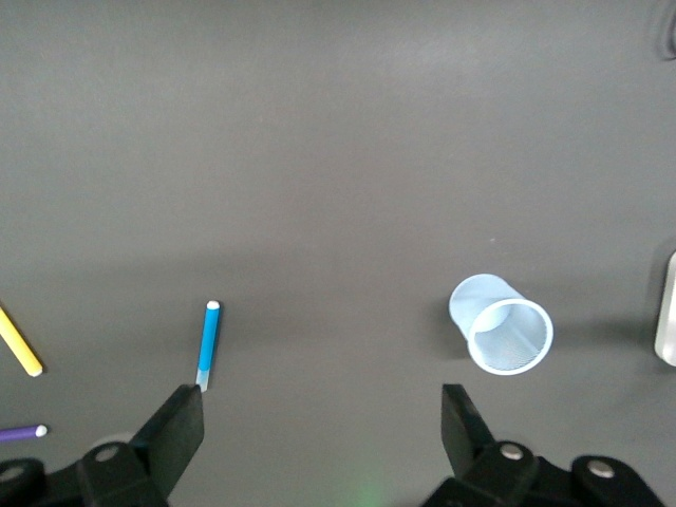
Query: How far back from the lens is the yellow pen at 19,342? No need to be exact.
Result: roughly 527 mm
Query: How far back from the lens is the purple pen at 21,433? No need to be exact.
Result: roughly 570 mm
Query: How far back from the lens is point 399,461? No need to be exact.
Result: roughly 597 mm
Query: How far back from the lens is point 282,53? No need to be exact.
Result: roughly 436 mm
